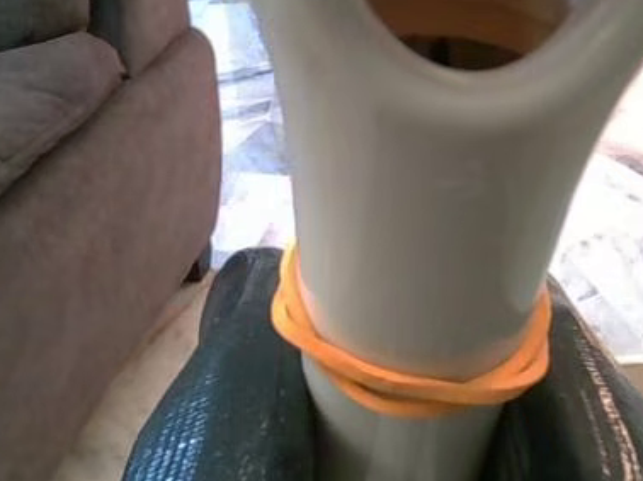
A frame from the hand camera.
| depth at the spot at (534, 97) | 60 millimeters |
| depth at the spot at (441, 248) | 67 millimeters |
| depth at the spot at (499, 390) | 61 millimeters |
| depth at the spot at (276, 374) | 68 millimeters |
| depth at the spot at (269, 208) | 1511 millimeters |
